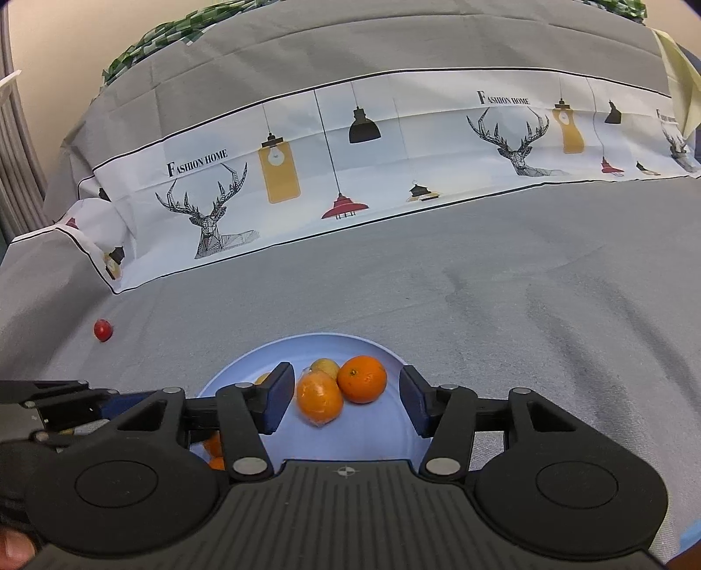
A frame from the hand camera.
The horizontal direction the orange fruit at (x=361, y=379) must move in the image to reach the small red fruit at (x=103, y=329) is left.
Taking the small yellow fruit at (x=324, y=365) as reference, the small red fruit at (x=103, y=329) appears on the left side in the photo.
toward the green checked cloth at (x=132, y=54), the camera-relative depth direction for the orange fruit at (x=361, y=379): farther
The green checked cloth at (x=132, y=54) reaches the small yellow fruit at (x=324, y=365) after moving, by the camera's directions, 0.489 m right, 0.623 m down and 0.221 m back.
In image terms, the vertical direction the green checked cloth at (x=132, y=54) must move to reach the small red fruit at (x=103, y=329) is down.
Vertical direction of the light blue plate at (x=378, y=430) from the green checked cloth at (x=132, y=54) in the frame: down
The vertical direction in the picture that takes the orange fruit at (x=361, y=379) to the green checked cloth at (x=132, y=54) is up.
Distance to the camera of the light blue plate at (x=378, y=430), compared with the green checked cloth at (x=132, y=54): closer.
